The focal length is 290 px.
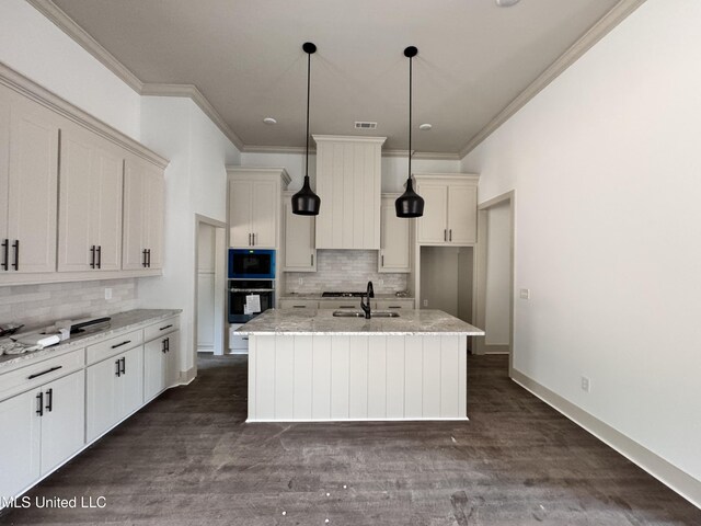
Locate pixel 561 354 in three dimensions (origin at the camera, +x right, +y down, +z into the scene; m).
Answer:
(2.03, 0.88, 2.80)

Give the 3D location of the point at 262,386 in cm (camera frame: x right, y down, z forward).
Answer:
(-78, 110, 258)

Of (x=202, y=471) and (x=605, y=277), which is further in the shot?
(x=605, y=277)

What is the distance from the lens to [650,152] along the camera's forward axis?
201 cm

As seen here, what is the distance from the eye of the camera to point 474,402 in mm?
3000

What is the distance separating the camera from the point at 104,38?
2605 mm

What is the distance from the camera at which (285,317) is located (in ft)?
9.70

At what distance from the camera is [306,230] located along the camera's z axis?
4.75 m

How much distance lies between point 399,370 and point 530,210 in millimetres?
2335

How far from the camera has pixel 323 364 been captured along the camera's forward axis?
8.52 feet

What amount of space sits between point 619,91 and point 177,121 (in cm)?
424

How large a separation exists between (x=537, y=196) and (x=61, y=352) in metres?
4.36

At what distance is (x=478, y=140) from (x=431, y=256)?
1990 mm

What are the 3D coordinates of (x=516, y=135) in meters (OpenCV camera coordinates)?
(2.04, -1.57, 3.57)

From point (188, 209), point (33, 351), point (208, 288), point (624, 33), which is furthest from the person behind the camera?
point (208, 288)

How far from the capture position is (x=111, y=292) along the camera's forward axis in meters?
2.96

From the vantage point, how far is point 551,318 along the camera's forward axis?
9.65 feet

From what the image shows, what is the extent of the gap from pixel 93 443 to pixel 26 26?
10.4ft

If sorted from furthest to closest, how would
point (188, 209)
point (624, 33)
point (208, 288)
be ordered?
point (208, 288) > point (188, 209) > point (624, 33)

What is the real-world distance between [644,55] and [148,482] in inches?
175

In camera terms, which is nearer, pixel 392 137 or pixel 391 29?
pixel 391 29

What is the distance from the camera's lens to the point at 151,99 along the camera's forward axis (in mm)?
3352

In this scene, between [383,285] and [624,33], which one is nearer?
[624,33]
